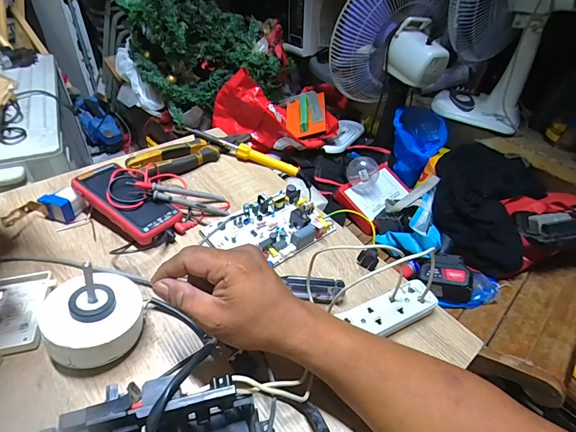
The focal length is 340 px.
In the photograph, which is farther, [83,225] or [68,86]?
[68,86]

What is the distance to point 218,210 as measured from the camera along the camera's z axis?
51.3 cm

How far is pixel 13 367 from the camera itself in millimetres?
338

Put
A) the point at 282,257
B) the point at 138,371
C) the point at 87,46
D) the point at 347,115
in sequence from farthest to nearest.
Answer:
the point at 87,46 > the point at 347,115 > the point at 282,257 > the point at 138,371

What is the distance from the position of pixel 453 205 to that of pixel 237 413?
0.745m

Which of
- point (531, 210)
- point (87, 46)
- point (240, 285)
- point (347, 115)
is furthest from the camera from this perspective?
point (87, 46)

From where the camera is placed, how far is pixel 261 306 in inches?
11.11

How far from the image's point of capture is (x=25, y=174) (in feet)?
2.974

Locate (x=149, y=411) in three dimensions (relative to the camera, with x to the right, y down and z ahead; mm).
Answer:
(-97, 137, 236)

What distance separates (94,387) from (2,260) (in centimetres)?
22.4

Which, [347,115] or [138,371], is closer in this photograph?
[138,371]

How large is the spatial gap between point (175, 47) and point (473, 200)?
0.958m

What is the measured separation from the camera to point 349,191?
99.5 centimetres

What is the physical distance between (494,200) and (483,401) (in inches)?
28.33

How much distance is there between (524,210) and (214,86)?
3.177 feet

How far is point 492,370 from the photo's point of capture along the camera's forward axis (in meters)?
0.676

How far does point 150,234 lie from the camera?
0.449 meters

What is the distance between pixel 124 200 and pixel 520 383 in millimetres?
779

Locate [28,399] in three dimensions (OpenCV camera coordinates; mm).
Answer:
(-248, 175, 322)

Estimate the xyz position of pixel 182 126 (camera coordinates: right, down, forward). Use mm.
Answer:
(-375, -319, 1197)

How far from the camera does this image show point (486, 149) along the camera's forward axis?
1000 millimetres

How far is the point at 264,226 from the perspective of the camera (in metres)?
0.499

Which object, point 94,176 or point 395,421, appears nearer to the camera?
point 395,421
